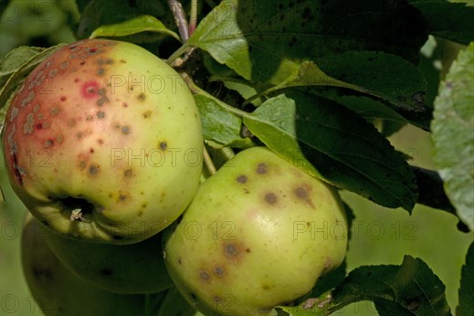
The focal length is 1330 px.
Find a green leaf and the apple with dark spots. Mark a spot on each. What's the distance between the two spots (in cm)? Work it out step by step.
Green leaf: pixel (335, 148), depth: about 47.9 cm
Apple with dark spots: pixel (103, 142), depth: about 45.2 cm
Offset across the image: about 8.2 cm
Depth offset = 47.9 - 45.2 = 2.7 cm
Total distance = sqrt(offset across the image^2 + depth offset^2) = sqrt(8.2^2 + 2.7^2) = 8.6 cm
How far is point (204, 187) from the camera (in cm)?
48.7
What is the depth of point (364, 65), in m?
0.47
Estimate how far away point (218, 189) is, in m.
0.48
